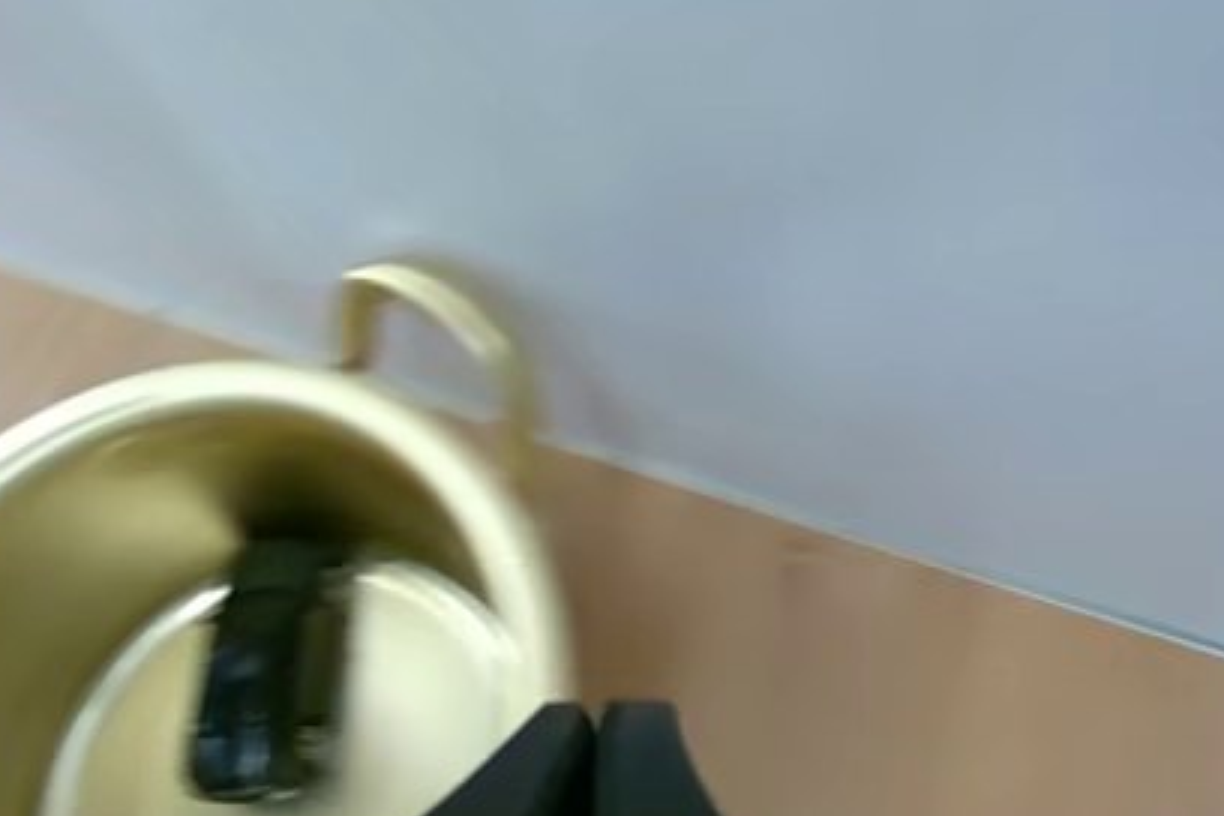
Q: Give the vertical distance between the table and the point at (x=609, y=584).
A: 0.000 m.
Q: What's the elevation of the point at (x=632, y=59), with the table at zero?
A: 0.160 m.
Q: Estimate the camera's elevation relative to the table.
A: 0.280 m.
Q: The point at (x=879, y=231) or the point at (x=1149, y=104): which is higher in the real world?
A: The point at (x=1149, y=104).
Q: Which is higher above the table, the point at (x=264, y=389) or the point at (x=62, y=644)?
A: The point at (x=264, y=389).
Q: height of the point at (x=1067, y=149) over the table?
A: 0.161 m.
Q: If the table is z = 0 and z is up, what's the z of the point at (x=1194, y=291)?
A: 0.137 m.
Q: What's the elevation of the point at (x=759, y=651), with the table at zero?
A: 0.000 m.
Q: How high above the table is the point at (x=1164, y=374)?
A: 0.113 m.
